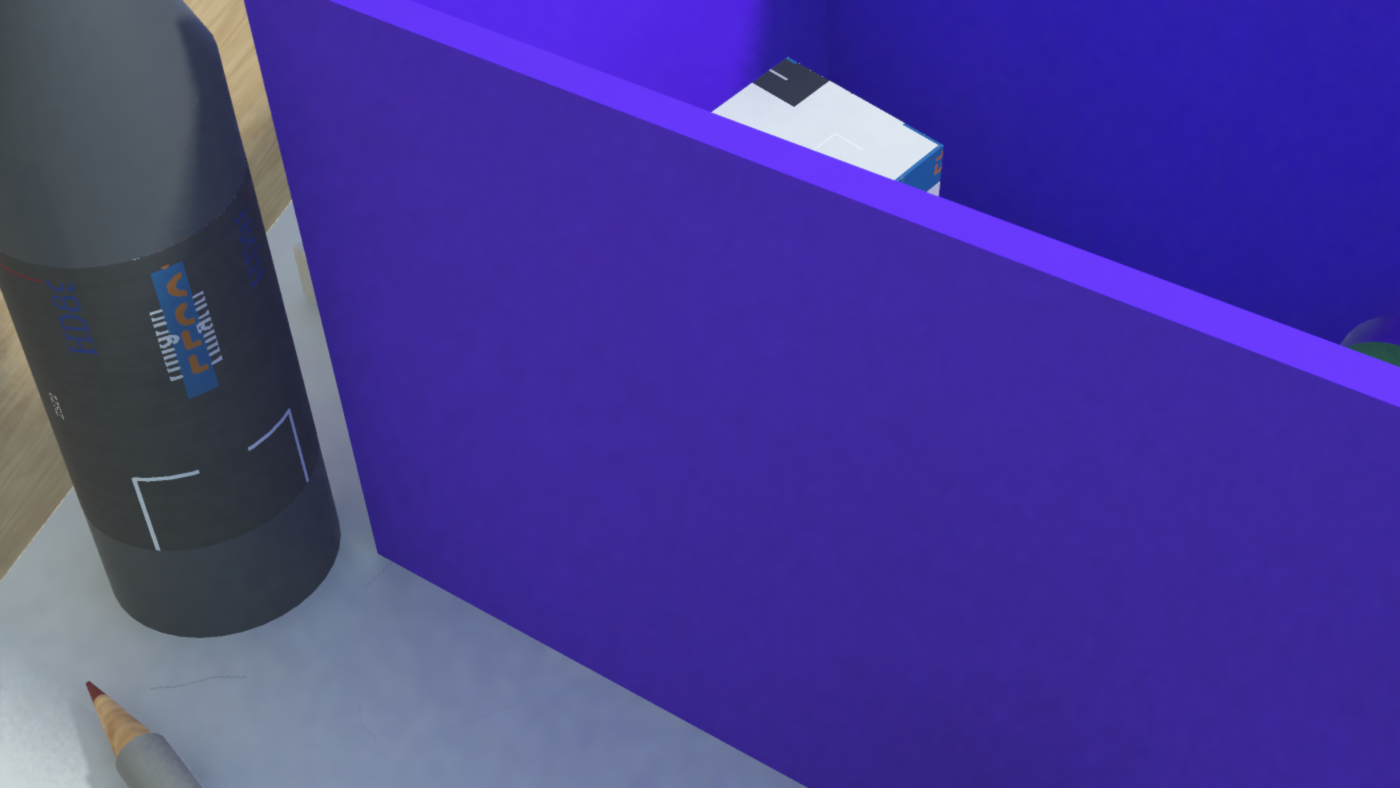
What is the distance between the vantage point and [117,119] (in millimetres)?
548

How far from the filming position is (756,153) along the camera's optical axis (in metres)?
0.471

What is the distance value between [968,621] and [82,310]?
25.5 centimetres

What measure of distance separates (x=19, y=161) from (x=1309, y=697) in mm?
344

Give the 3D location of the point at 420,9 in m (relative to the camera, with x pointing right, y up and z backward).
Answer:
(-0.069, 0.095, -0.525)

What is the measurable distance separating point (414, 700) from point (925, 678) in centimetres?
17.8

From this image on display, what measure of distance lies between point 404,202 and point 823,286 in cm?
13.8

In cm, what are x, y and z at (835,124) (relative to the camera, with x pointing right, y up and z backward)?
(4.3, 8.5, -66.6)

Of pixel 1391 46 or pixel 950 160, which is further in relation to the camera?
pixel 950 160

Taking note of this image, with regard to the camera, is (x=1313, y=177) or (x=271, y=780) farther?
(x=1313, y=177)

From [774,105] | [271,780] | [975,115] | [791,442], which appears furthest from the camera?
[975,115]

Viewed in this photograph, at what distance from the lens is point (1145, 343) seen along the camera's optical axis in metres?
0.428

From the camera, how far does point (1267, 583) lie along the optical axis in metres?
0.447

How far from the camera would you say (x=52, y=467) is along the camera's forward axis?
3.816 ft

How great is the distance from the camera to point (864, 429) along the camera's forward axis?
19.69 inches

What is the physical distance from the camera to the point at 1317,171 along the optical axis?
0.689 meters

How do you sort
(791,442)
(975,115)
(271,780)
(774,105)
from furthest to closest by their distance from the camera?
(975,115), (774,105), (271,780), (791,442)

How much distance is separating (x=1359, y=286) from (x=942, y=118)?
162 mm

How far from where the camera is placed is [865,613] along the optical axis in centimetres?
54.4

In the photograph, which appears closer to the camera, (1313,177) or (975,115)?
(1313,177)

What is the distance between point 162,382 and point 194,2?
0.672 meters

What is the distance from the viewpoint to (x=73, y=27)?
538 mm

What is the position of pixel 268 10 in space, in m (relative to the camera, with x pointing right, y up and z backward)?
(-0.112, 0.099, -0.550)
